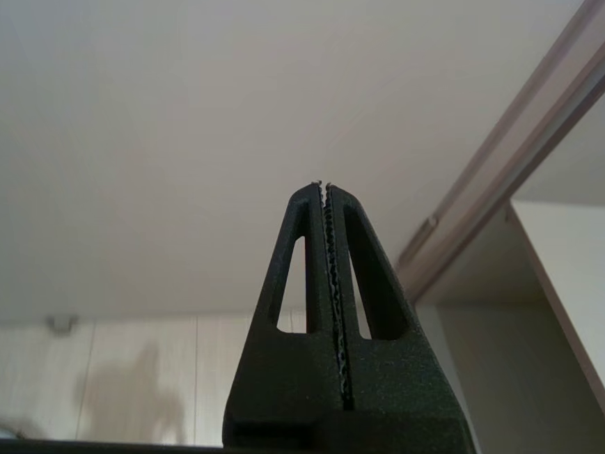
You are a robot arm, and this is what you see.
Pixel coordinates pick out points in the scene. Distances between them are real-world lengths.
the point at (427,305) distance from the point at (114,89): 26.4 inches
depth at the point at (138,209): 22.7 inches
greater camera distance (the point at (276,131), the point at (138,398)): the point at (138,398)
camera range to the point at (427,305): 34.2 inches
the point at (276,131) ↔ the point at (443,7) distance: 8.1 inches
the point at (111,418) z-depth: 27.7 inches
